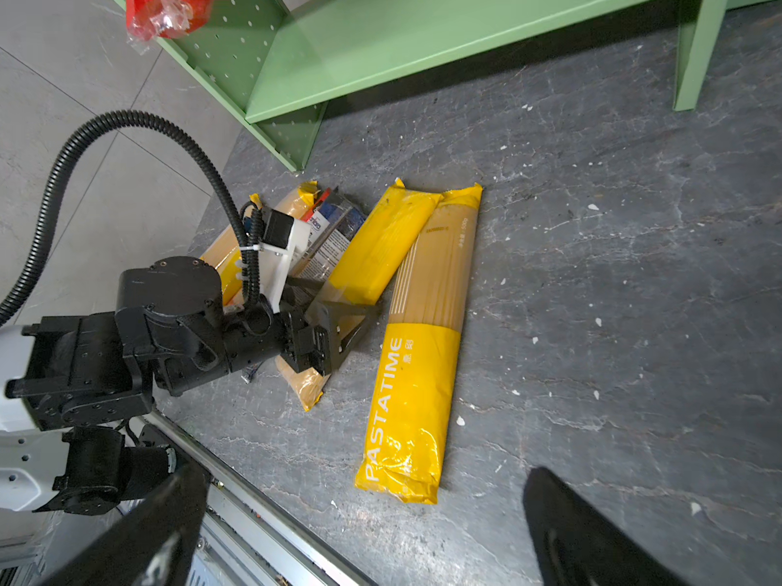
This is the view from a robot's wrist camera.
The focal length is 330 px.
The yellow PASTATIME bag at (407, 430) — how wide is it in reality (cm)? 7.5
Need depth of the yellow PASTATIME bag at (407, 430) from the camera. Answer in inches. 11.8
